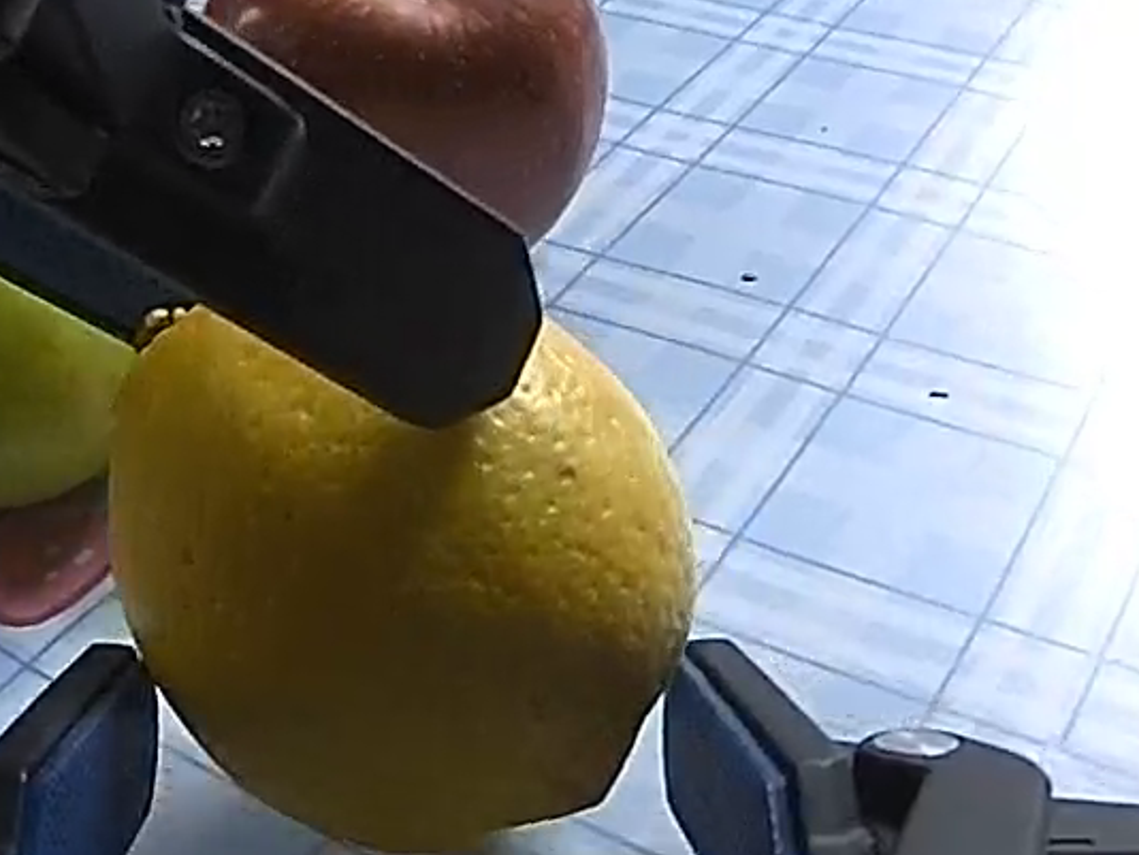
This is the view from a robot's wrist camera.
A graduated filter darkens the photo progressively toward its bottom edge. Which of the lemon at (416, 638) or the red apple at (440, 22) gets darkened more?

the lemon

After rotating the image 180 degrees, would the red apple be shown lower than the lemon?

yes

